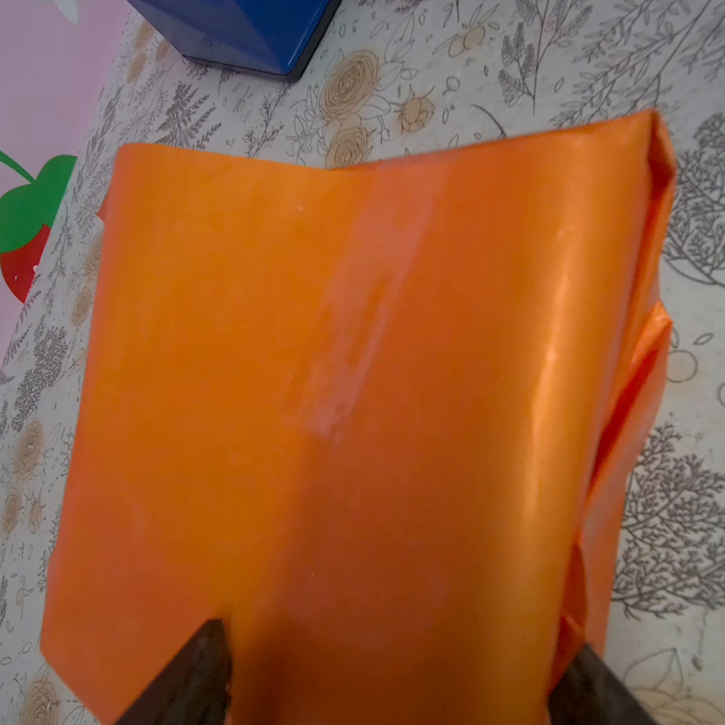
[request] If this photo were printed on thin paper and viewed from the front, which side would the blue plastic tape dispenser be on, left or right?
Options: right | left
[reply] left
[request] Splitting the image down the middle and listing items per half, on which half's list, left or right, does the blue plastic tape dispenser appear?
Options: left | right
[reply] left
